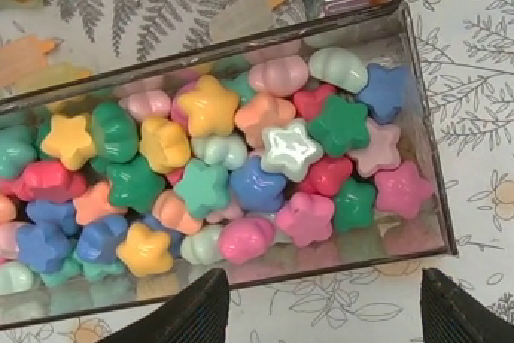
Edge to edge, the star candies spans 20 millimeters.
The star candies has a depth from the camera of 230 millimeters.
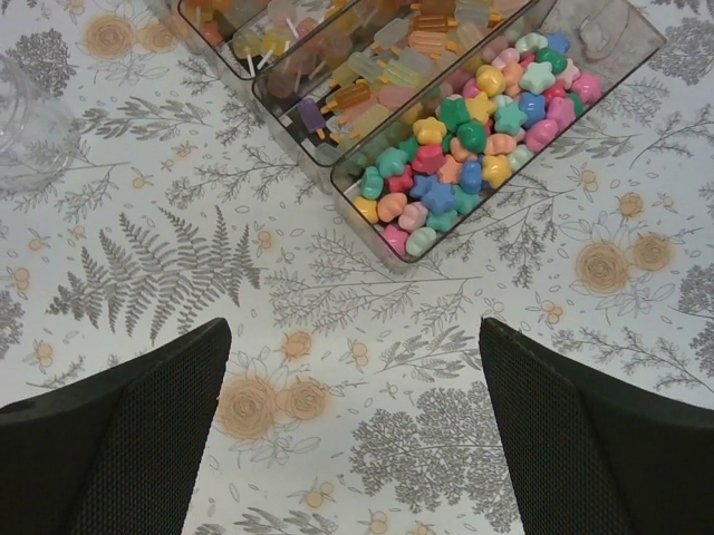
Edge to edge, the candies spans 20 millimeters.
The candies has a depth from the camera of 304 millimeters.
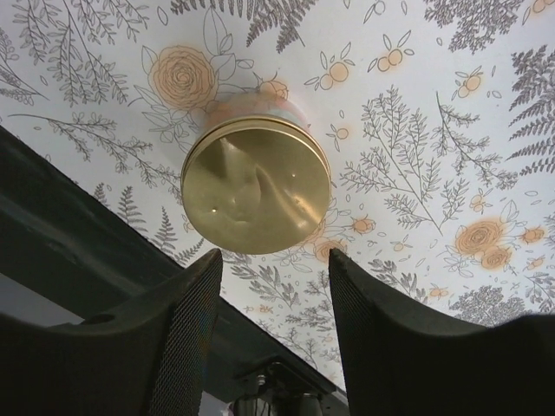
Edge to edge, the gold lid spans 79 millimeters.
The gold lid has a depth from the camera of 182 millimeters.
